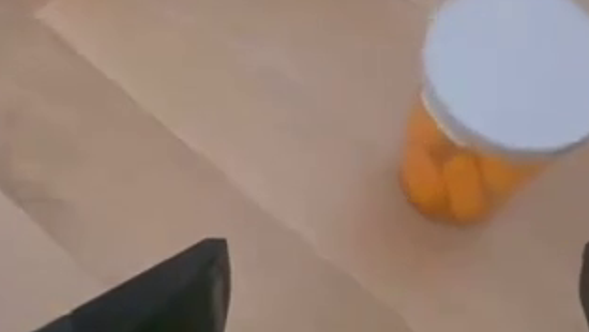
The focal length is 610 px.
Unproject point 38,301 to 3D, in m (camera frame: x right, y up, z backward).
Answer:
(-0.075, -0.040, -0.185)

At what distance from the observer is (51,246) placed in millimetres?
191

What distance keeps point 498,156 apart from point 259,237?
85 millimetres

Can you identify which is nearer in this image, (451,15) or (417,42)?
(451,15)

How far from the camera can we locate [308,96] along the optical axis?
0.701 ft

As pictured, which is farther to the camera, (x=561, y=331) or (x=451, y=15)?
(x=561, y=331)

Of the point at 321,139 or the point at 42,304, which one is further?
the point at 321,139

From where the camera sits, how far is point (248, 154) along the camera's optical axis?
20.5 cm

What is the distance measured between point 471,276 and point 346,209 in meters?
0.046

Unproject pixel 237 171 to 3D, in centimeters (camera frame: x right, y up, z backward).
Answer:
(-1.8, -0.2, -20.2)

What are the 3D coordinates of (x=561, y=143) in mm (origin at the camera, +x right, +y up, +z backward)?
(60, 5, -131)

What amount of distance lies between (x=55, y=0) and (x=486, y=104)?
0.164 m

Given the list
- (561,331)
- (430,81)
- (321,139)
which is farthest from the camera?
(321,139)

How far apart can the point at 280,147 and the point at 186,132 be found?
3.2 cm

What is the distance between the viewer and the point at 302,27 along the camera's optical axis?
22.5cm

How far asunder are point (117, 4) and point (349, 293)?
133 mm

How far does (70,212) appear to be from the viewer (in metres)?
0.195

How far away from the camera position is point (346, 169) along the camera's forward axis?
8.00 inches

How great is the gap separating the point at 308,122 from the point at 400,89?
0.036 m

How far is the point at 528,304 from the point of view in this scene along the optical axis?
0.186m

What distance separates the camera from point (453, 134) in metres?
0.139

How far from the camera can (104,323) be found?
75 millimetres

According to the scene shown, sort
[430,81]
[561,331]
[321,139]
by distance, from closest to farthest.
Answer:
[430,81] → [561,331] → [321,139]
